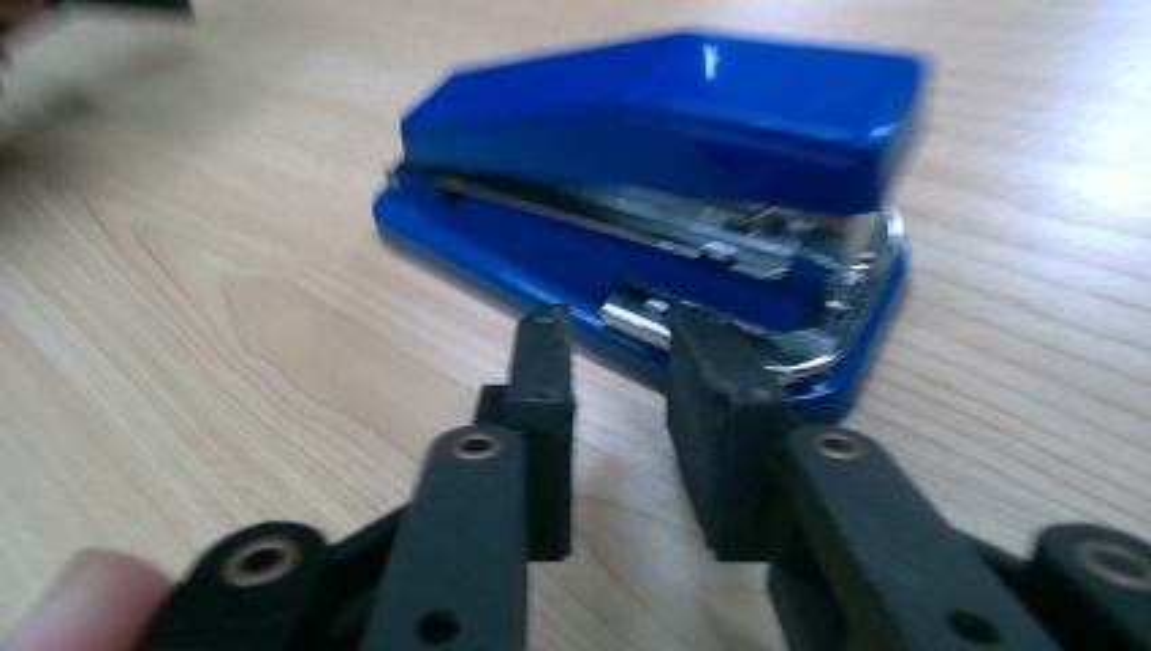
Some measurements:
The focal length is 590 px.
Does the blue stapler exceed the width that fits between gripper fingers opened to 30 millimetres? yes
In camera terms, the target is the blue stapler at x=636, y=177: what left/right, up/down and forward/back move should the blue lid at x=704, y=115 make to get there? Measure in mm. left by 8 / down by 5 / forward by 16
